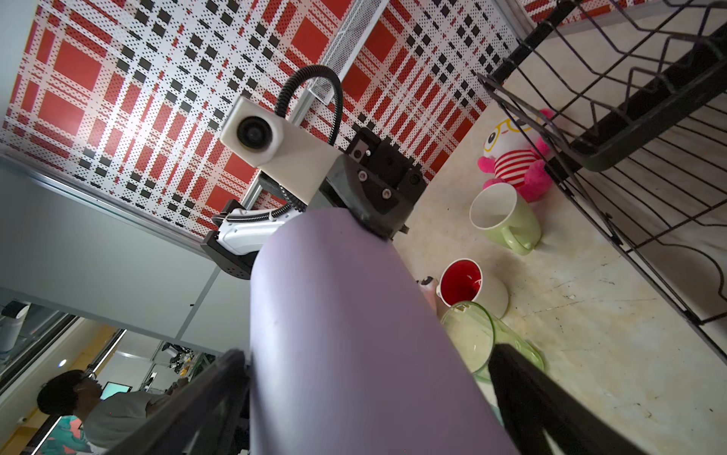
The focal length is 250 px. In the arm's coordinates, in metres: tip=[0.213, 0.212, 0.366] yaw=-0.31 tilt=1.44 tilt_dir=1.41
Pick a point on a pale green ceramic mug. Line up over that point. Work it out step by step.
Pale green ceramic mug: at (513, 228)
Going straight down, the gripper lands at: (367, 369)
Gap right in the picture ≈ 0.040 m
Gap up in the picture ≈ 0.266 m
Picture right, in the arm's axes = (cos(yaw), sin(yaw)) = (cos(-0.31), sin(-0.31)) = (0.952, -0.305)
Picture up, in the arm's axes = (-sin(yaw), cos(yaw)) = (0.305, 0.952)
Move = gap right · picture right + gap up · picture up = 0.040 · (0.952, -0.305) + 0.266 · (0.305, 0.952) = (0.119, 0.241) m
New position = tip + move = (0.213, 0.212) + (0.119, 0.241) = (0.332, 0.453) m
Length of the move = √(0.119² + 0.241²) = 0.269 m
Lined up to begin with (within 0.02 m)? 0.269 ≥ 0.02, so no
